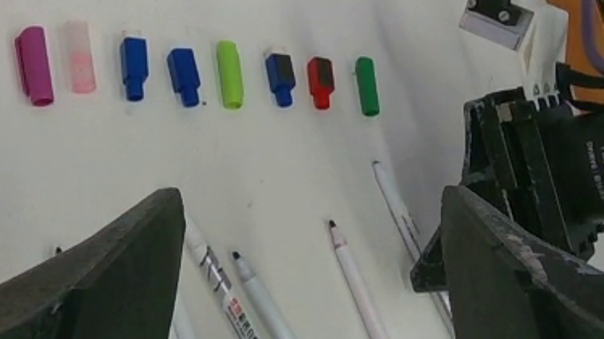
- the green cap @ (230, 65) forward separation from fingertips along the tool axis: 185 millimeters
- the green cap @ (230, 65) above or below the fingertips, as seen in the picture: above
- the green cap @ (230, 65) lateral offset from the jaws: left by 50 millimeters
